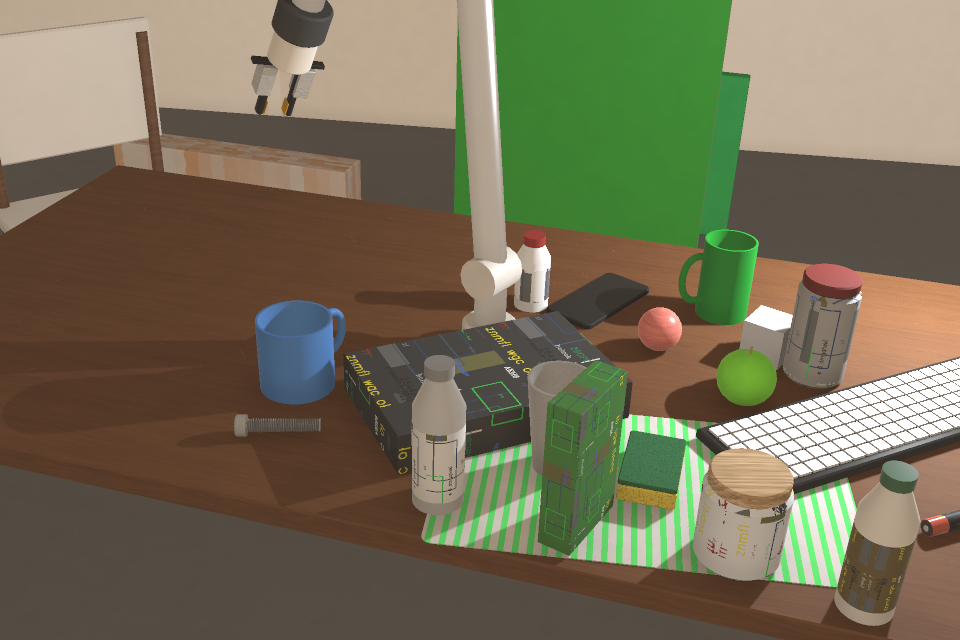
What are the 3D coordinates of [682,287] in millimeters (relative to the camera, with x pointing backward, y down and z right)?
(-1450, -44, 275)

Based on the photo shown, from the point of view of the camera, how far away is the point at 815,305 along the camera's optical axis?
127.6 cm

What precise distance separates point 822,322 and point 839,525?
27.9 cm

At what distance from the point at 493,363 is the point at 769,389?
328 millimetres

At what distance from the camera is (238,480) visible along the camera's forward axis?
113.6 centimetres

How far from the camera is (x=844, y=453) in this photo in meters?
1.180

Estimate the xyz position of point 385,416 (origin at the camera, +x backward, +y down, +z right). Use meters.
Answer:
(-1.156, 0.105, -0.102)

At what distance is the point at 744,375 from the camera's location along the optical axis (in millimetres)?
1253

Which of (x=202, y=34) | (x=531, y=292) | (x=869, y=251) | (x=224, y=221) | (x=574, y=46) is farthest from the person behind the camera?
(x=202, y=34)

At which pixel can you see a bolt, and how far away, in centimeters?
(273,425), 119.9 centimeters

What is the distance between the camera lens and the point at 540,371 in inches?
45.05

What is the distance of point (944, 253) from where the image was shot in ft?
11.571

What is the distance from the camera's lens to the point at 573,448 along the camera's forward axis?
3.233 feet

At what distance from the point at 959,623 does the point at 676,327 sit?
0.509m

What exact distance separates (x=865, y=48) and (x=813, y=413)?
3255 millimetres

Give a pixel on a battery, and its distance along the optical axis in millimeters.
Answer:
[941, 524], 1081 millimeters

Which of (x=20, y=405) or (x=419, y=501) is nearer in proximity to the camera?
(x=419, y=501)

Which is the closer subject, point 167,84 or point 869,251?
point 869,251

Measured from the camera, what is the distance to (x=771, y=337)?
1.352 metres
